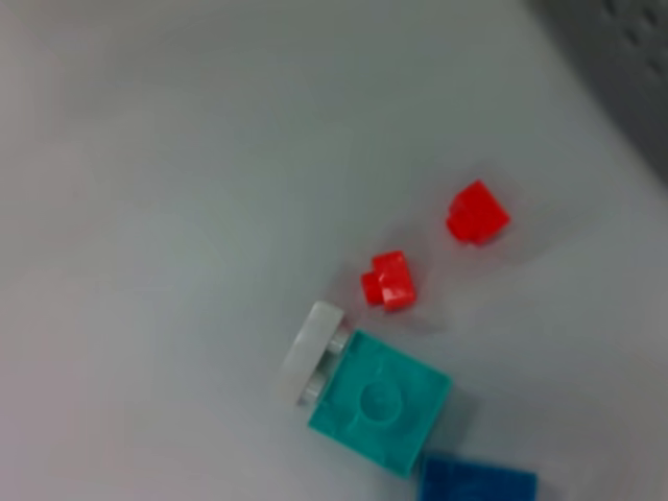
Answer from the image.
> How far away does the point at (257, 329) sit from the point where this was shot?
0.198 m
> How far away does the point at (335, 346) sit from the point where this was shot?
0.191 m
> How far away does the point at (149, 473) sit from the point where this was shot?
0.191 m
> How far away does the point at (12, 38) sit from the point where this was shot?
0.216 m
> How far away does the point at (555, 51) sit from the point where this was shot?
0.213 m
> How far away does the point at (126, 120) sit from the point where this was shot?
0.211 m
